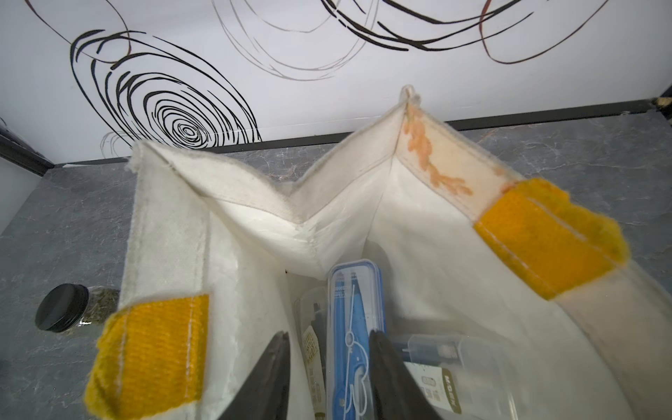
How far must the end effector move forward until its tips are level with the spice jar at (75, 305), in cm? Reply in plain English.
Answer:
Looking down the gripper's axis, the fingertips are behind the spice jar at (75, 305) by 10.6 centimeters.
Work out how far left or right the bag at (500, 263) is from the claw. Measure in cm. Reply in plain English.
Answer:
The lateral move that lines the hand up with the bag at (500, 263) is 8.0 centimeters to the right.
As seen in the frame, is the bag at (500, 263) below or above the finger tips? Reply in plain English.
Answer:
The bag at (500, 263) appears above the finger tips in the frame.
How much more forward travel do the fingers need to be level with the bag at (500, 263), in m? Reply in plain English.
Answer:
Projected onto the approach axis, the distance from the fingertips to the bag at (500, 263) comes to 0.027 meters.
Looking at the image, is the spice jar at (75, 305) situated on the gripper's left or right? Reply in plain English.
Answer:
Compared with the jaws, the spice jar at (75, 305) is off to the left.
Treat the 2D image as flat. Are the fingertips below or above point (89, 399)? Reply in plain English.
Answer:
The fingertips appear above point (89, 399) in the 2D image.
